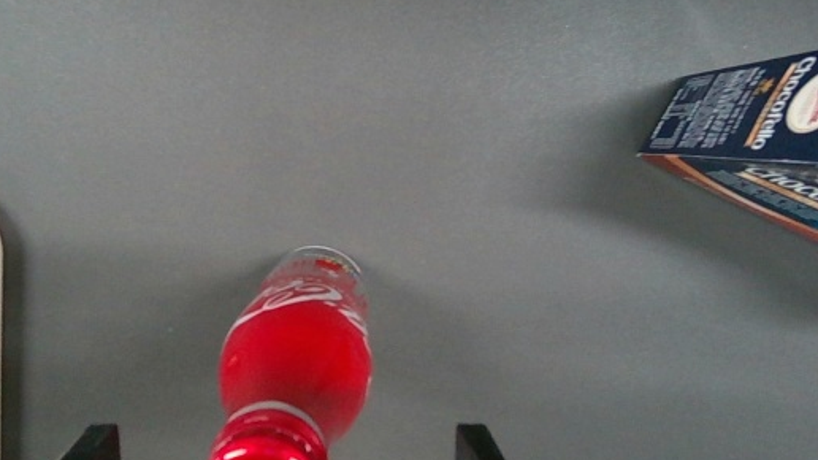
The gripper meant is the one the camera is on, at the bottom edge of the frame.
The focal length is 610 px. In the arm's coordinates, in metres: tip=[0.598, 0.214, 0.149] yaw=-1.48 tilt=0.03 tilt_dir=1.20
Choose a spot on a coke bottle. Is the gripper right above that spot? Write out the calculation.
Coke bottle: at (289, 395)
Going straight down, the gripper lands at: (281, 439)
Gap right in the image ≈ 0.002 m
Gap up in the image ≈ 0.010 m
Image right, in the arm's axes = (cos(yaw), sin(yaw)) = (cos(-1.48), sin(-1.48)) = (0.091, -0.996)
Image up, in the arm's axes = (-sin(yaw), cos(yaw)) = (0.996, 0.091)
Move = gap right × image right + gap up × image up = 0.002 × (0.091, -0.996) + 0.010 × (0.996, 0.091) = (0.010, -0.001) m
Target = tip + move = (0.598, 0.214) + (0.010, -0.001) = (0.608, 0.213) m
Length of the move = √(0.010² + (-0.001)²) = 0.010 m
Lined up (within 0.02 m)? 0.010 < 0.02, so yes
